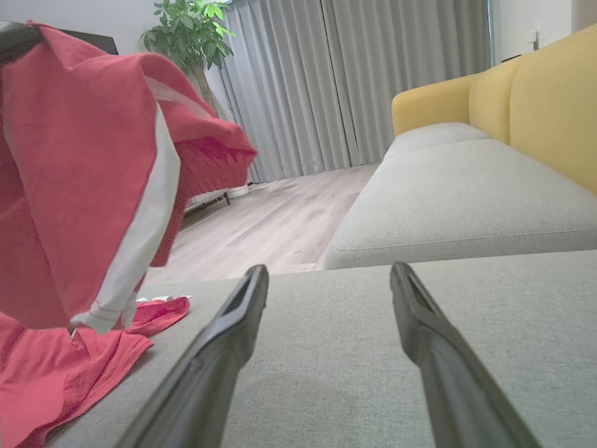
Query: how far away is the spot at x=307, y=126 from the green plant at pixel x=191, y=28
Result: As the crow flies, the green plant at pixel x=191, y=28 to the spot at x=307, y=126 is 57.4in.
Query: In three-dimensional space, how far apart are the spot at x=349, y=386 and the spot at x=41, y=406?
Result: The Euclidean distance from the spot at x=349, y=386 to the spot at x=41, y=406 measures 12.3in.
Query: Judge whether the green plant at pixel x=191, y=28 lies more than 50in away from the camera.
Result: Yes
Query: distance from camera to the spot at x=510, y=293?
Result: From where the picture was taken, the spot at x=510, y=293 is about 11.1in away.
